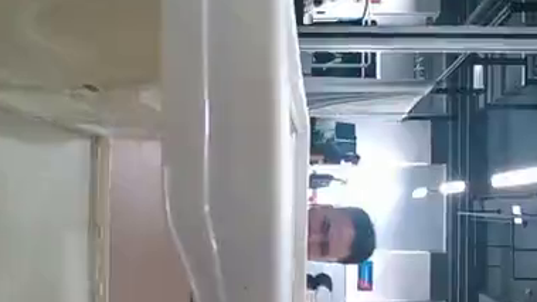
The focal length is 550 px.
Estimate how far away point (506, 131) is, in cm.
605.8
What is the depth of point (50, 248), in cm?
44.7
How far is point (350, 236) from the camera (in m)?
1.59
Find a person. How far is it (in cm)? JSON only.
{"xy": [340, 233], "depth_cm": 159.0}
